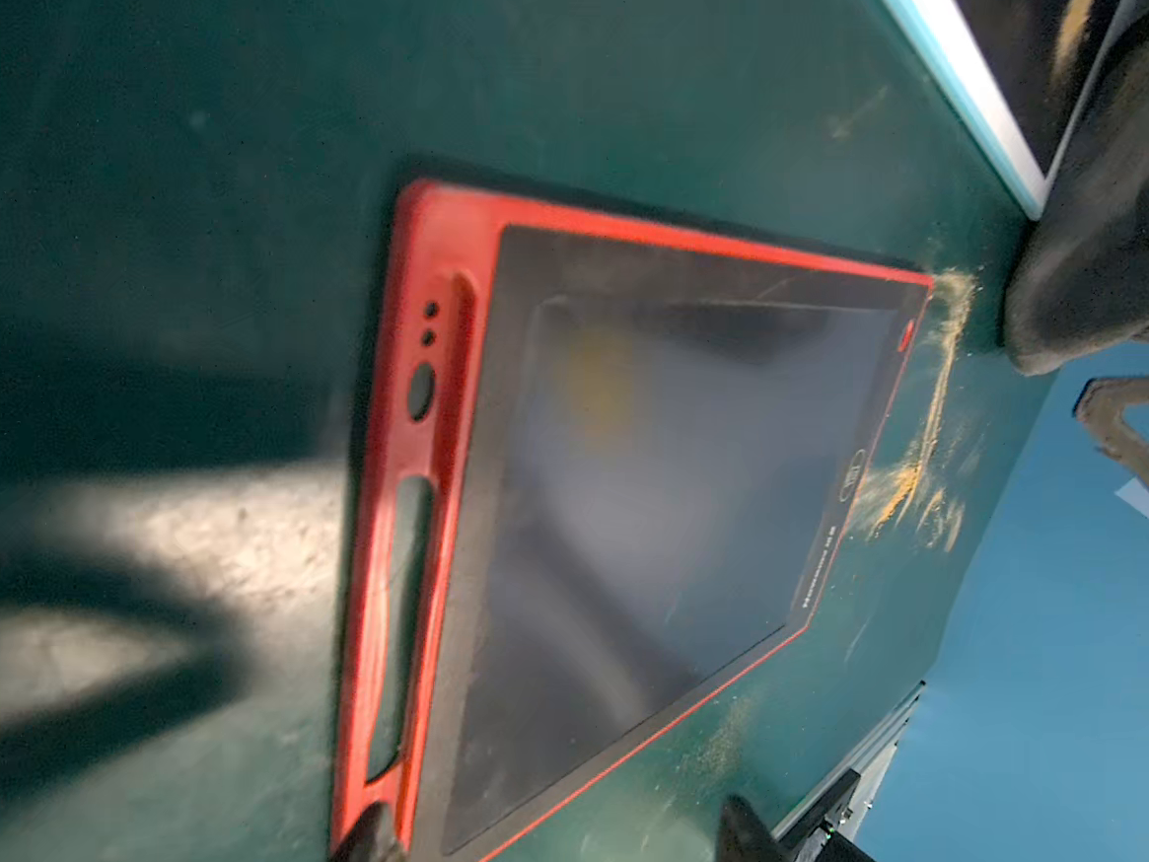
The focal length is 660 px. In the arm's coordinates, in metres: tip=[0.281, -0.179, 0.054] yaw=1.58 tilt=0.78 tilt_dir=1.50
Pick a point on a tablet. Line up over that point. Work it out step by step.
Tablet: pixel (631, 383)
Going straight down, the gripper lands at: (410, 647)
Gap right in the picture ≈ 0.056 m
Gap up in the picture ≈ 0.029 m
Picture right, in the arm's axes = (cos(yaw), sin(yaw)) = (cos(1.58), sin(1.58)) = (-0.009, 1.000)
Picture up, in the arm's axes = (-sin(yaw), cos(yaw)) = (-1.000, -0.009)
Move = gap right × picture right + gap up × picture up = 0.056 × (-0.009, 1.000) + 0.029 × (-1.000, -0.009) = (-0.030, 0.056) m
Goal = tip + move = (0.281, -0.179) + (-0.030, 0.056) = (0.251, -0.123) m
Distance to move = √((-0.030)² + 0.056²) = 0.064 m
Lined up already (within 0.02 m)? 0.064 ≥ 0.02, so no
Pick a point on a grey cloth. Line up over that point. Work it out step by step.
Grey cloth: pixel (1112, 280)
Going straight down, the gripper lands at: (410, 647)
Gap right in the picture ≈ 0.345 m
Gap up in the picture ≈ -0.009 m, ignoring height (the point only appears above the landing spot because of the viewpoint)
Picture right, in the arm's axes = (cos(yaw), sin(yaw)) = (cos(1.58), sin(1.58)) = (-0.009, 1.000)
Picture up, in the arm's axes = (-sin(yaw), cos(yaw)) = (-1.000, -0.009)
Move = gap right × picture right + gap up × picture up = 0.345 × (-0.009, 1.000) + (-0.009) × (-1.000, -0.009) = (0.006, 0.345) m
Goal = tip + move = (0.281, -0.179) + (0.006, 0.345) = (0.287, 0.166) m
Distance to move = √(0.006² + 0.345²) = 0.345 m
Lined up already (within 0.02 m)? 0.345 ≥ 0.02, so no
